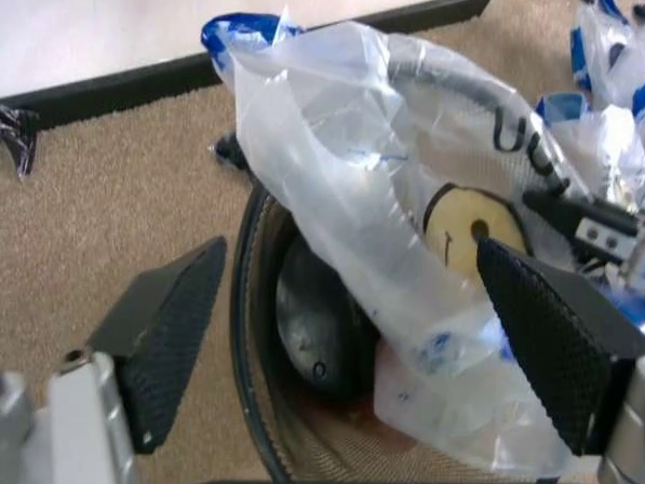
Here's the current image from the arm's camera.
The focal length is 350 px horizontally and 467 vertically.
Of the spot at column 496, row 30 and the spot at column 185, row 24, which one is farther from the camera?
The spot at column 496, row 30.
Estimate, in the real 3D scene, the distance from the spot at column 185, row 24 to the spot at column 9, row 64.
188 millimeters.
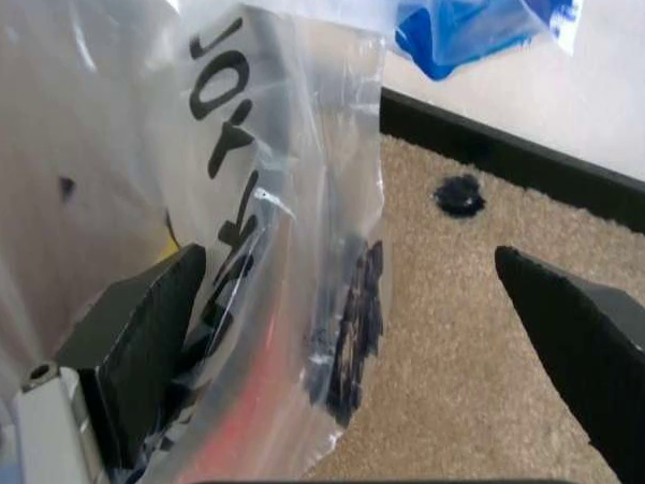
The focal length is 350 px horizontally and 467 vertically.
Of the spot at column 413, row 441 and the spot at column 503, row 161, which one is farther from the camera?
The spot at column 503, row 161.
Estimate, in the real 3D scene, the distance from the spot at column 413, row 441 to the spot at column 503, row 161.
265 millimeters.
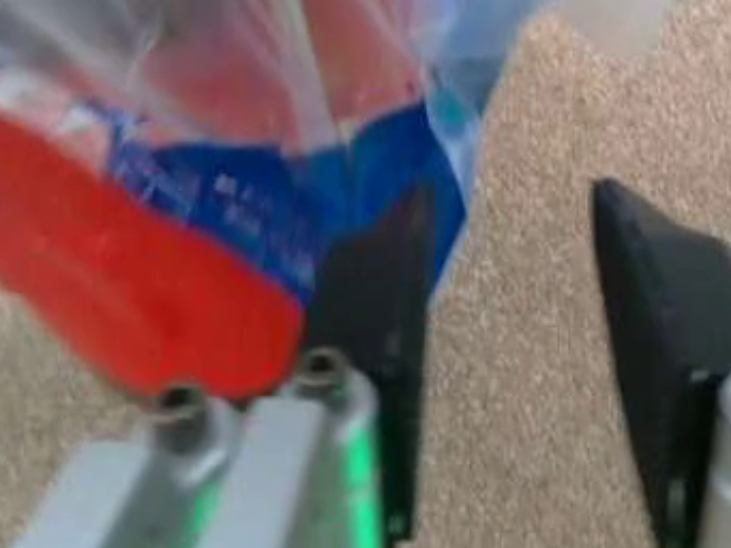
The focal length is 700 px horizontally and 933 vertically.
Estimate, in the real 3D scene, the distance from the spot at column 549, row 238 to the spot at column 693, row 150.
89 millimeters.
